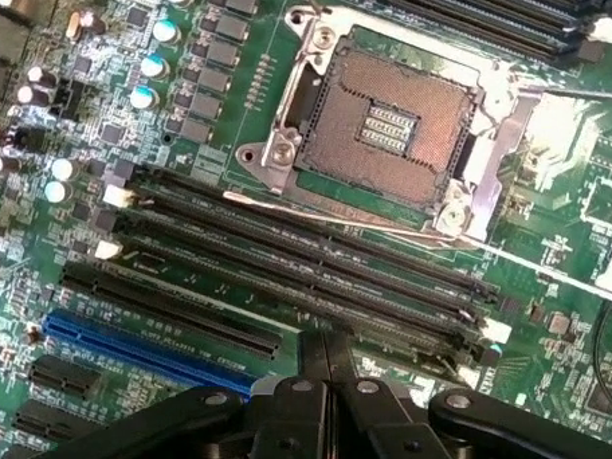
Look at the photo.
Q: distance from camera to the slot bank seen at [297, 262], in centimeters?
A: I'd estimate 20.8 cm.
Q: What is the distance between the camera and point [18, 359], in centimeters?
A: About 21.4 cm from the camera.
Q: How far is point [443, 167] to the slot bank seen at [297, 262], in centimeters?
A: I'd say 6.7 cm.
Q: Find out if the bare CPU socket seen at [392, 126] is farther than 10 cm from the camera
A: yes
Q: Quick one: depth of point [377, 244], in centimeters?
A: 20.9 cm or so.
Q: Find the real distance, not the image one, between the bare CPU socket seen at [392, 126] and point [377, 244]. Report lengths in centimeters.
A: Close to 4.6 cm.
Q: What is the depth value of point [148, 234], in centimeters?
A: Around 20.2 cm.
Q: How far away from the viewer does point [452, 342] sit, in centimeters?
A: Looks like 21.0 cm.
